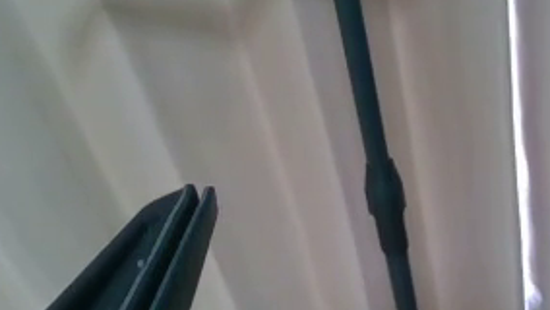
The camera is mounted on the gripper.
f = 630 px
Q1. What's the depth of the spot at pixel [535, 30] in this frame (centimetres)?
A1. 61.8 centimetres

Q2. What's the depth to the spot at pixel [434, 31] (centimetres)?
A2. 66.6 centimetres

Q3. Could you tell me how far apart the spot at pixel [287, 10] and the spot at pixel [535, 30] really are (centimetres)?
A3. 24.6 centimetres

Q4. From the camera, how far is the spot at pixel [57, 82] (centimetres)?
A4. 72.3 centimetres

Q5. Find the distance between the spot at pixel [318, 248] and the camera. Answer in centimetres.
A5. 80.9 centimetres

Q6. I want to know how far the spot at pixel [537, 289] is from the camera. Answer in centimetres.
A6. 81.2 centimetres

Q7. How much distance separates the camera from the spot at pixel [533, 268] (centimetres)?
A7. 79.4 centimetres

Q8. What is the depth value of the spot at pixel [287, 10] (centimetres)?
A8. 63.0 centimetres

